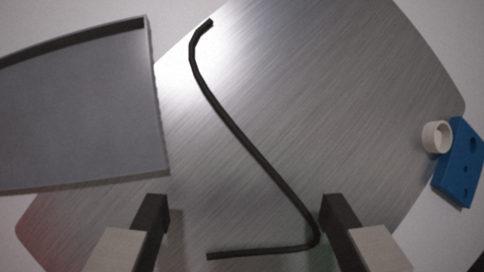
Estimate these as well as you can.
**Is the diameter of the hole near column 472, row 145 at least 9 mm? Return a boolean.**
True

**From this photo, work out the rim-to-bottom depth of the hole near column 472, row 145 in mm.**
9

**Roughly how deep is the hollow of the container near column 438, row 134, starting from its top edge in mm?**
15

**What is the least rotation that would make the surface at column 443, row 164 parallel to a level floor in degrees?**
89

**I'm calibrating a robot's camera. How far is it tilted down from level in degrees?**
82

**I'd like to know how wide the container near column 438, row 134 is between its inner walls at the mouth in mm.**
30

